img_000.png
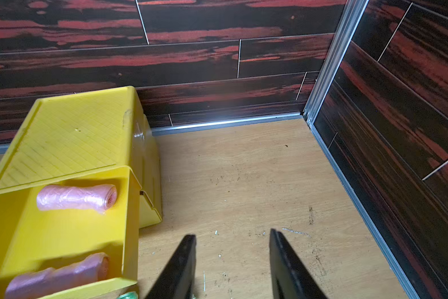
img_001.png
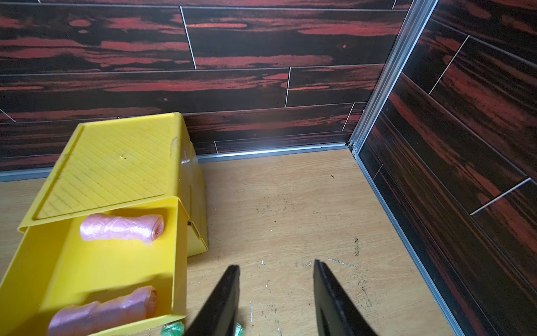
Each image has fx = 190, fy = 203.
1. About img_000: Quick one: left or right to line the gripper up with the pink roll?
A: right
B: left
B
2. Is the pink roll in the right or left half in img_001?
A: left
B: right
A
